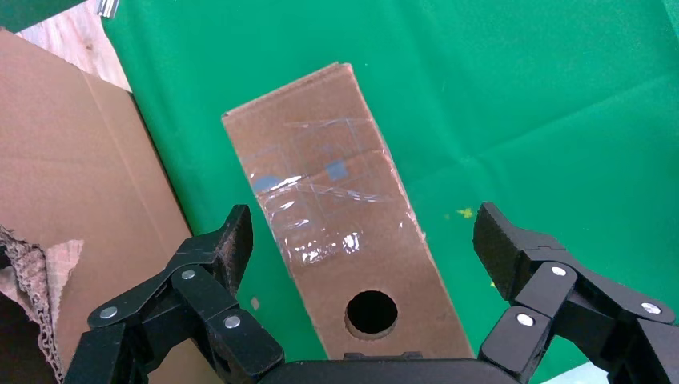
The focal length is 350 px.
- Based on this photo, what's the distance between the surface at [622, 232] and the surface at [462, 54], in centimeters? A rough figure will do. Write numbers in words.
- Twenty-nine centimetres
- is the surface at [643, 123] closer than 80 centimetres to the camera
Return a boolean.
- True
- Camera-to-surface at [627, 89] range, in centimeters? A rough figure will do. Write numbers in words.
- Forty-one centimetres
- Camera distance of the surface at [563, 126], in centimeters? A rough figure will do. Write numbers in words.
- Forty-two centimetres
